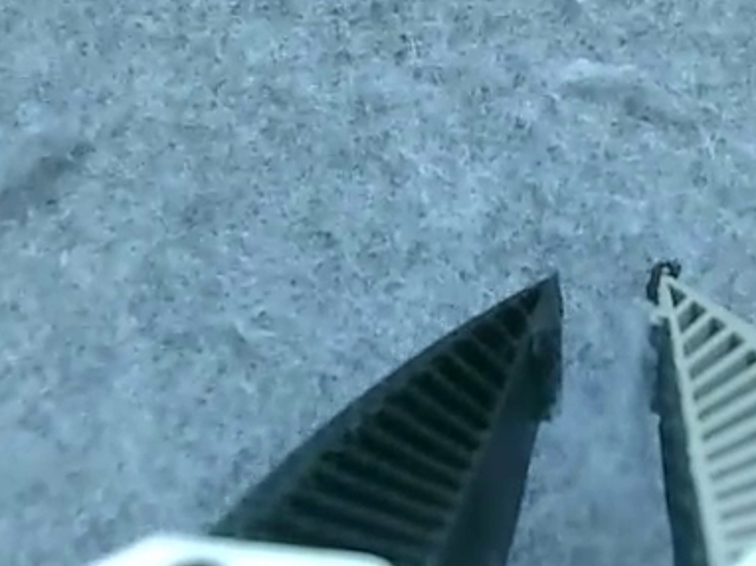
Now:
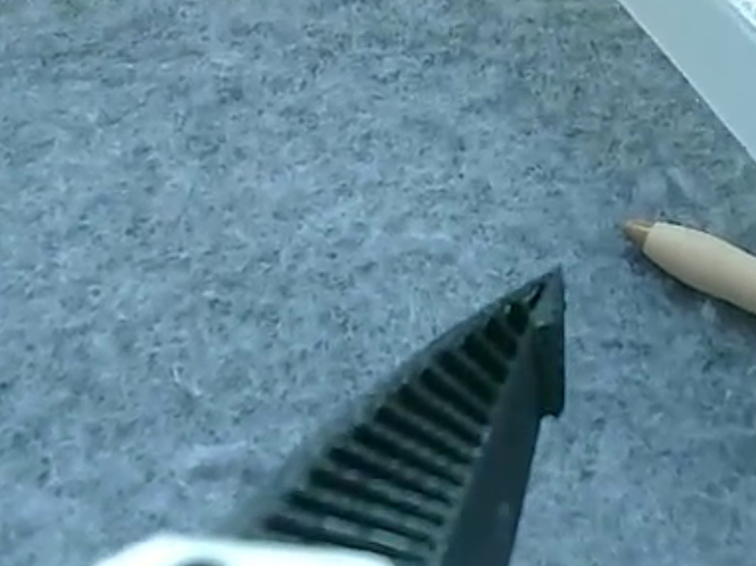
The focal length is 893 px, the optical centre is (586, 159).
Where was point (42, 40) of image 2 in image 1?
out of view
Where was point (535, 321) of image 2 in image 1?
on the gripper
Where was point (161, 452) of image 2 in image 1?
[531, 57]
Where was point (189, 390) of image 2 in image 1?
out of view
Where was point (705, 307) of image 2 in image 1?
out of view
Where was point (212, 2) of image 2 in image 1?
out of view
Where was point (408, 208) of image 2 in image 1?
out of view
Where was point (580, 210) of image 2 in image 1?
out of view
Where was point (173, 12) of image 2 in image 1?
out of view
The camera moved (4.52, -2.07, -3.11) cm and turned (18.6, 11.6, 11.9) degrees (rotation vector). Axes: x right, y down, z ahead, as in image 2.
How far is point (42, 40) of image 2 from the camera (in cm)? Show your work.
In image 1: out of view, so can't triangulate
Estimated depth ~ 22.5 cm
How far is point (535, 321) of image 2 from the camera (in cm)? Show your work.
In image 1: it moves with the camera, so can't triangulate
Estimated depth ~ 11.7 cm
